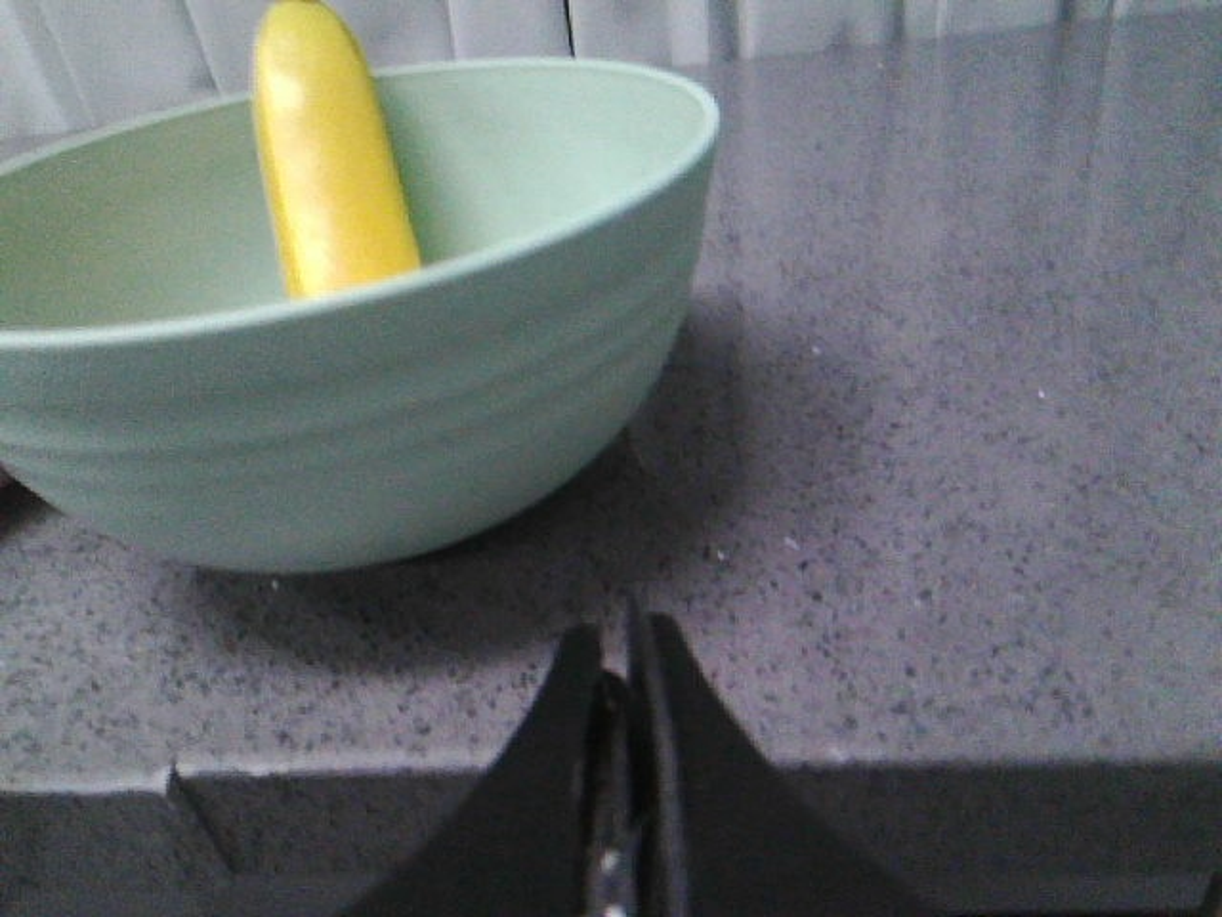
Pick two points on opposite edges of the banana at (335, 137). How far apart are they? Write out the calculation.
Real size ~ 3.8 cm
Opposite edges: (261, 156), (385, 125)
Apparent size = sqrt((385 - 261)**2 + (156 - 125)**2) = 128 px
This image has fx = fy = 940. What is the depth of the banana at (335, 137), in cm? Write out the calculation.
Depth = focal length * real size / apparent size = 940 * 3.8 / 128 = 27.9 cm
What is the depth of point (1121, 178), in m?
0.414
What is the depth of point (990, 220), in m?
0.393
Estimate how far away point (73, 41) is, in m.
0.748
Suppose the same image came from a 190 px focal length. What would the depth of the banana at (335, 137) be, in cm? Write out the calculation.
Depth = focal length * real size / apparent size = 190 * 3.8 / 128 = 5.6 cm
